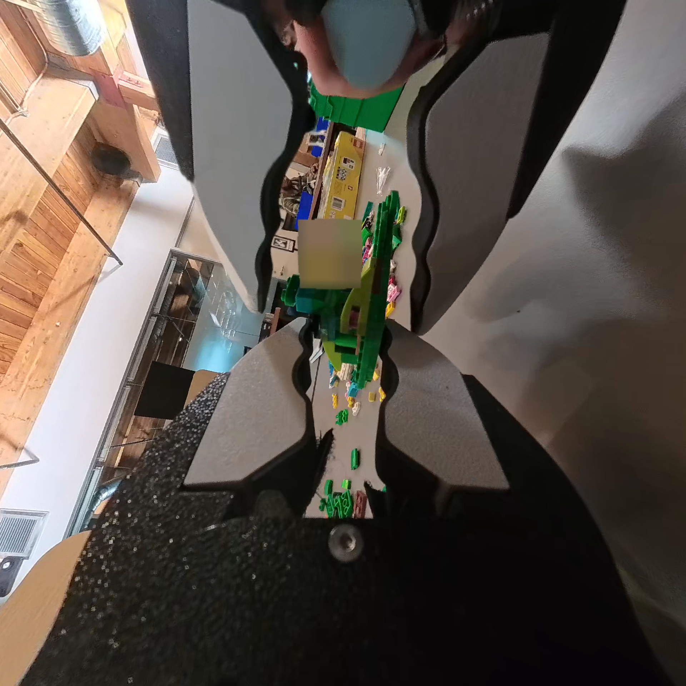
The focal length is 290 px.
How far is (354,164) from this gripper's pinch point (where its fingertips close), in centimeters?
60.9

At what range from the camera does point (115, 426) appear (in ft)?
11.13

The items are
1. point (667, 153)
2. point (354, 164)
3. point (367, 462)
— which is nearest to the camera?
point (667, 153)

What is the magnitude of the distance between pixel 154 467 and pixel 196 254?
462.3cm

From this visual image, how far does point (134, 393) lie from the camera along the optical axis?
3.59 m

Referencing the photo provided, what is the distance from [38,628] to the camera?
0.37 meters

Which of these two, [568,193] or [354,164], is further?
[354,164]

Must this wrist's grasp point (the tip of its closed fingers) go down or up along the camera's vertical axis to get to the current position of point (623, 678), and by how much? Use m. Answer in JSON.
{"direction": "down", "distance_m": 0.053}

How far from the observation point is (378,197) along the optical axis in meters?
0.43

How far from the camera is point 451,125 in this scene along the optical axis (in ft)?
0.24

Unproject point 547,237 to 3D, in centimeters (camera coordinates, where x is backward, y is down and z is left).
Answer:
(-12.4, -4.5, -8.8)

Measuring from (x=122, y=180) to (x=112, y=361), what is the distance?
249.6 centimetres

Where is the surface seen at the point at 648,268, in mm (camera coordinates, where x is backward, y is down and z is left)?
(-86, -22, -92)

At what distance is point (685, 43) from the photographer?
0.295 feet

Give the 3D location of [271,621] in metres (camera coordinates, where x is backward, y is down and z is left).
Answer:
(-0.041, 0.040, 0.010)

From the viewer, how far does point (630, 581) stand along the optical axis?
0.07 metres

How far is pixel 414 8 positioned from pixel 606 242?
3.63 inches

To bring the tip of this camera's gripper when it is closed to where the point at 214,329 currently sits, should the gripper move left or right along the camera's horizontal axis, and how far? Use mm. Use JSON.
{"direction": "left", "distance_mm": 1764}

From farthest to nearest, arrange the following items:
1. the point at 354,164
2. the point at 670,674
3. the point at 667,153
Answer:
the point at 354,164 → the point at 667,153 → the point at 670,674

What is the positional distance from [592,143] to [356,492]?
27.5 centimetres

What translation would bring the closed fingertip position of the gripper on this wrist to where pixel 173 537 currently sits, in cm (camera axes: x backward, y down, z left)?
(9.1, 4.5, 3.1)

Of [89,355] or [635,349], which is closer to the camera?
[635,349]

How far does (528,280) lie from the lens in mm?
128

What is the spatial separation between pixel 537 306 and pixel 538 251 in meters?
0.03

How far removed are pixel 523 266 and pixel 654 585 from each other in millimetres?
114

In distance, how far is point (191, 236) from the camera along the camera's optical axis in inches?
164.47

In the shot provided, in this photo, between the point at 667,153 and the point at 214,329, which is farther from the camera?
the point at 214,329
